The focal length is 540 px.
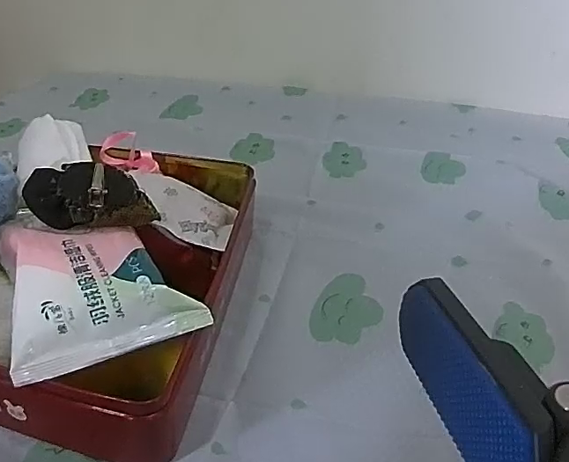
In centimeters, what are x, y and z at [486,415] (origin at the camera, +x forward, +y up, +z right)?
(8.5, -3.2, 3.5)

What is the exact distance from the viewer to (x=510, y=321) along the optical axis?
33.8cm

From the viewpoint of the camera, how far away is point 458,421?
9.4cm

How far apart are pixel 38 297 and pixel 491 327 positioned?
27.0cm

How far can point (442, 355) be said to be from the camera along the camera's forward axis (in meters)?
0.102

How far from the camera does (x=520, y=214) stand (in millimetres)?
445

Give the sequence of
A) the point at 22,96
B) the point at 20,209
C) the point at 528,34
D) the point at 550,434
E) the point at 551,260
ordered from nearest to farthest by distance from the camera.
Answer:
1. the point at 550,434
2. the point at 20,209
3. the point at 551,260
4. the point at 528,34
5. the point at 22,96

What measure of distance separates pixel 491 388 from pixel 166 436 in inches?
7.15

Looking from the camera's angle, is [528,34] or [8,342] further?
[528,34]

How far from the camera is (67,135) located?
0.352m

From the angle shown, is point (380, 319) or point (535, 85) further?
point (535, 85)

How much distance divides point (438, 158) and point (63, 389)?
42.4cm

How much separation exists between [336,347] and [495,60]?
44.1 cm

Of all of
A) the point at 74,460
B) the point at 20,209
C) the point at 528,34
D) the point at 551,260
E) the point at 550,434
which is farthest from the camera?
the point at 528,34

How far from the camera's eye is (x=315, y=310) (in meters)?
0.349

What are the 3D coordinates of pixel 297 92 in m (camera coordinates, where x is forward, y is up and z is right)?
(0.663, 0.170, 0.018)

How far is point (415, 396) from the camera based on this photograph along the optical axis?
289mm

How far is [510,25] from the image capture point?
56.9cm

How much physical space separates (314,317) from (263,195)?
154mm

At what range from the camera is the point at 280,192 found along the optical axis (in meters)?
0.473

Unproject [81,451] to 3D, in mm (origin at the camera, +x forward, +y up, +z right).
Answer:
(236, -111, -91)

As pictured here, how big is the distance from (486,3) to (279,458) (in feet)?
1.753

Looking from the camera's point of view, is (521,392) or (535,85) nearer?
(521,392)
